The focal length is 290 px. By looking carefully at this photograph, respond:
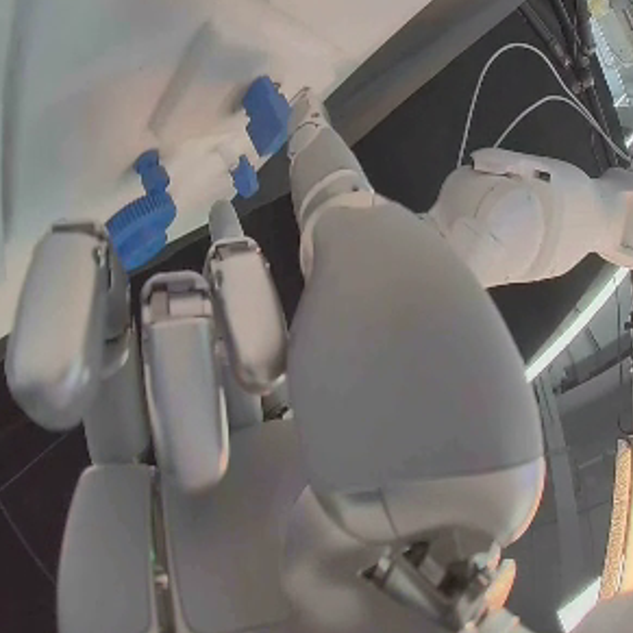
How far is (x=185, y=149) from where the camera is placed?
0.145 meters

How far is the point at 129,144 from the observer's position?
102 mm

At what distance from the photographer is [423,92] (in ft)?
1.645

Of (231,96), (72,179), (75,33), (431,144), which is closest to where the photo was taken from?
(75,33)

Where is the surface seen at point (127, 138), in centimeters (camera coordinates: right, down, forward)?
(-8.0, -5.6, 9.7)

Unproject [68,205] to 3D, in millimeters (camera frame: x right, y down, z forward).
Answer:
(-116, -35, 103)

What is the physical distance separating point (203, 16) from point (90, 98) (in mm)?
43

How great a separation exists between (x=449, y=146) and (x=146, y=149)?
0.595 meters

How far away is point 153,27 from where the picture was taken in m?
0.060

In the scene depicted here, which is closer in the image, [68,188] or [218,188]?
[68,188]

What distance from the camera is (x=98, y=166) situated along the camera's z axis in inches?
3.88

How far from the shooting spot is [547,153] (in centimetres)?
47.9

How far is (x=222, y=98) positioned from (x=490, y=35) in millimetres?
615

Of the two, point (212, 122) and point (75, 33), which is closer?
point (75, 33)

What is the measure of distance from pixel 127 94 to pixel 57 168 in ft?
0.122

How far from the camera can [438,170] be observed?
0.562 meters

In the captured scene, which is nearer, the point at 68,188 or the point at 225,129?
the point at 68,188

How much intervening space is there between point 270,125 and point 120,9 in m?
0.079

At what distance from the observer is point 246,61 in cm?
10.3

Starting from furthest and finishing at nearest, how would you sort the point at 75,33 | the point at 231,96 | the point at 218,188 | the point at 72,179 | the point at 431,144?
the point at 431,144 → the point at 218,188 → the point at 231,96 → the point at 72,179 → the point at 75,33

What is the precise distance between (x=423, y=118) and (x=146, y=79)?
1.937 ft

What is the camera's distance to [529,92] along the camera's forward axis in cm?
44.3

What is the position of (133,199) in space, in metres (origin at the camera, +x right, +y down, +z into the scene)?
(-0.109, -0.052, 0.148)
